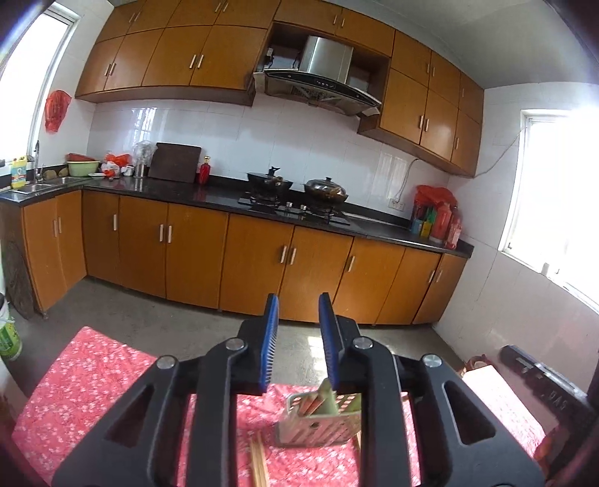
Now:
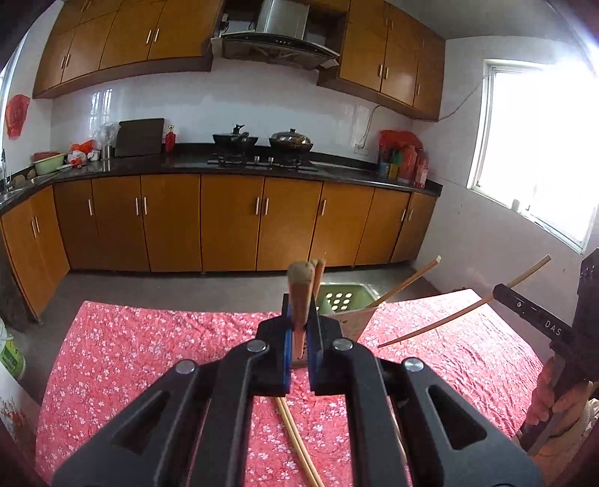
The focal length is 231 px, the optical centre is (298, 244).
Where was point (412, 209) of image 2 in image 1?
[441, 270]
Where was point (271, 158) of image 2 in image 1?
[304, 206]
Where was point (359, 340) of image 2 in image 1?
hidden
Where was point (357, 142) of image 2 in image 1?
[392, 196]
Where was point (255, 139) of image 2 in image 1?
[290, 183]
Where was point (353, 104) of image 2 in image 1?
[391, 156]
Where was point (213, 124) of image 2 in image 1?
[248, 161]
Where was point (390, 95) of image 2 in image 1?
[429, 148]
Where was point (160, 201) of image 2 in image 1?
[185, 232]
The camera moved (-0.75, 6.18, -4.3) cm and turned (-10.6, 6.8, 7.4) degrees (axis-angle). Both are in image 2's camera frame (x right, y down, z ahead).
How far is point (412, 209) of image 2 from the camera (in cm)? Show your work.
In image 1: (441, 270)
Lens distortion: too large to triangulate
Estimated depth ≈ 175.8 cm
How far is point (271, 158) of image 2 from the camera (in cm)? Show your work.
In image 1: (304, 206)
Lens distortion: small
Without the rotation = (304, 206) rotated by (10.6, -6.8, -7.4) degrees = (268, 161)
Parallax in x = 268 - 271 = -3 px, too small to triangulate
Estimated depth ≈ 145.8 cm
